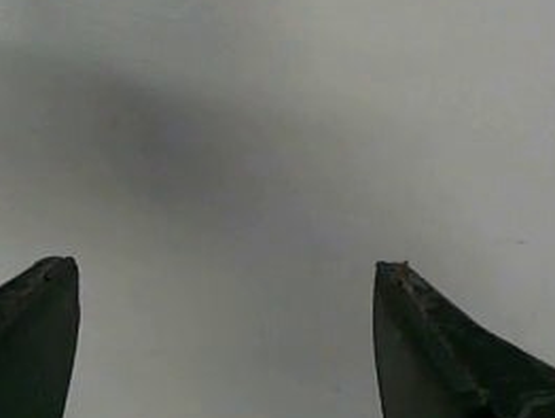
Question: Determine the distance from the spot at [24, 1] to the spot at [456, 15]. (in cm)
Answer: 27.4 cm.

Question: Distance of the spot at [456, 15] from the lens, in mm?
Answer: 517 mm.

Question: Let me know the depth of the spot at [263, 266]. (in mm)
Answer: 443 mm.

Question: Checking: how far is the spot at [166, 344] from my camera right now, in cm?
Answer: 41.2 cm.

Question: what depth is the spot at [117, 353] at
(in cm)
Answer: 39.7 cm.

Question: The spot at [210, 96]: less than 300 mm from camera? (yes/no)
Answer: No.

